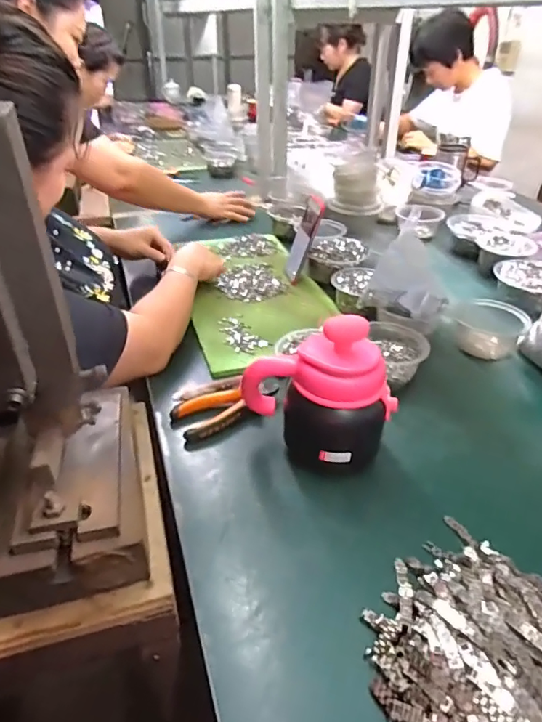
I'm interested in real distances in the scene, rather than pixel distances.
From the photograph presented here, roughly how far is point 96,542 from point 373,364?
1.059 ft

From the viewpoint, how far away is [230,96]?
231.1 cm

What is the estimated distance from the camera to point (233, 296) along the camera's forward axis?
3.026 feet

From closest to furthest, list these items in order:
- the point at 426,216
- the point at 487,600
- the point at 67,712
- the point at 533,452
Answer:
the point at 487,600 < the point at 533,452 < the point at 67,712 < the point at 426,216

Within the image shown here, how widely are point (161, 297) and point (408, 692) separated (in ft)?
1.94

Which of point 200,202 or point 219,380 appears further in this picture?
point 200,202

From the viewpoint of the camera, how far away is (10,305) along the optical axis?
1.198 ft

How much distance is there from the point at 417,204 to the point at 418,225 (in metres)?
0.07

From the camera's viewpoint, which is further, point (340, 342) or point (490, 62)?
point (490, 62)

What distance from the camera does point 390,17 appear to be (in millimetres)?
1209

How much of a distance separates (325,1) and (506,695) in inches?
45.91

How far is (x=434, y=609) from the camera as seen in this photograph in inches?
16.08

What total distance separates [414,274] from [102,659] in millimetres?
965

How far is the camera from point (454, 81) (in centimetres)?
175.2

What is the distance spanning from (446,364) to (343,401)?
11.02 inches

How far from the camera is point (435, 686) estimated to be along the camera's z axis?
37.0cm

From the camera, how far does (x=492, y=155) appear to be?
5.991 ft

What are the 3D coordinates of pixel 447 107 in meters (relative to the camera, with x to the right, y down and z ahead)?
(0.671, -0.963, 1.894)

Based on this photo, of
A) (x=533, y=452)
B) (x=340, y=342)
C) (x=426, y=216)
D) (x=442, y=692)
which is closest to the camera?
(x=442, y=692)

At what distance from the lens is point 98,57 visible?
62.95 inches

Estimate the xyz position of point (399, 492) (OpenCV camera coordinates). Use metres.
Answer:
(0.153, 0.156, 0.595)

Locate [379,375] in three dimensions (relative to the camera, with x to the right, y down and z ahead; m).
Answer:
(0.118, 0.016, 0.542)

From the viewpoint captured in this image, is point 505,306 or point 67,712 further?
point 67,712
